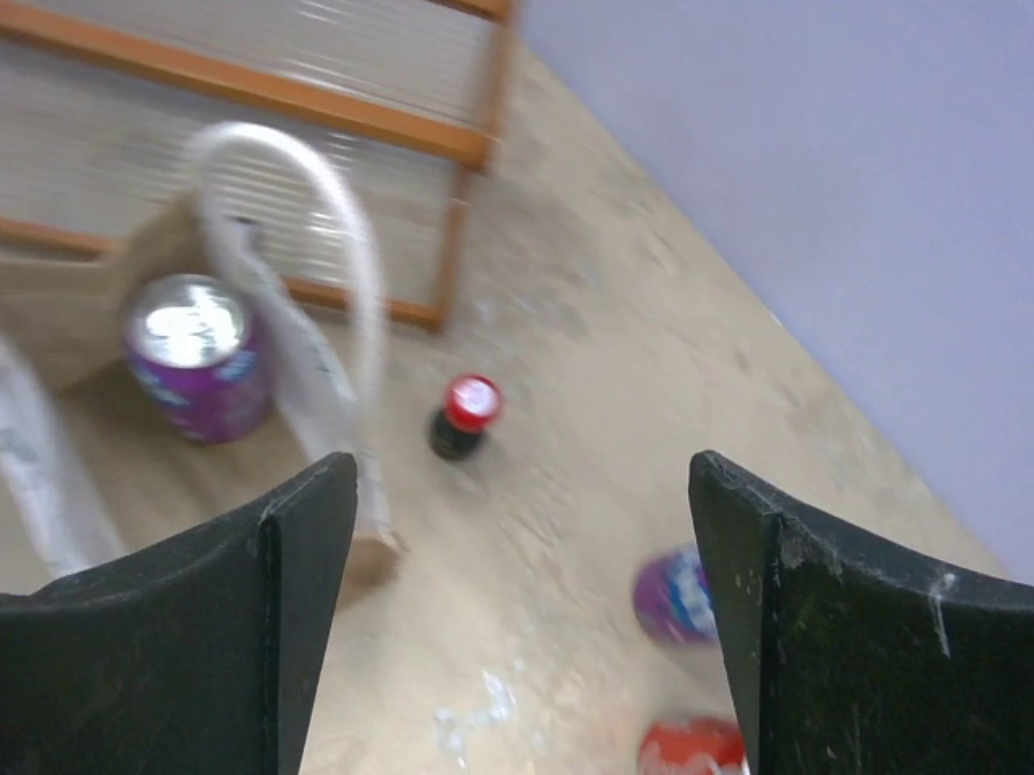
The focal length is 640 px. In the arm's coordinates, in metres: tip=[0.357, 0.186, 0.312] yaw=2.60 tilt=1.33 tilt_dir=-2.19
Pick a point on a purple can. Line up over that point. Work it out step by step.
Purple can: pixel (196, 343)
Going straight down, the gripper lands at: (395, 603)
Error right in the image ~ -0.122 m
Error up in the image ~ 0.111 m
Image right, in the arm's axes = (cos(yaw), sin(yaw)) = (cos(2.60), sin(2.60)) = (-0.857, 0.516)
Image up, in the arm's axes = (-sin(yaw), cos(yaw)) = (-0.516, -0.857)
Move = error right * image right + error up * image up = -0.122 * (-0.857, 0.516) + 0.111 * (-0.516, -0.857) = (0.047, -0.158) m
Goal = tip + move = (0.357, 0.186) + (0.047, -0.158) = (0.404, 0.028) m
Length of the move = sqrt(0.047**2 + (-0.158)**2) = 0.165 m
Already lined up (within 0.02 m)? 0.165 >= 0.02, so no
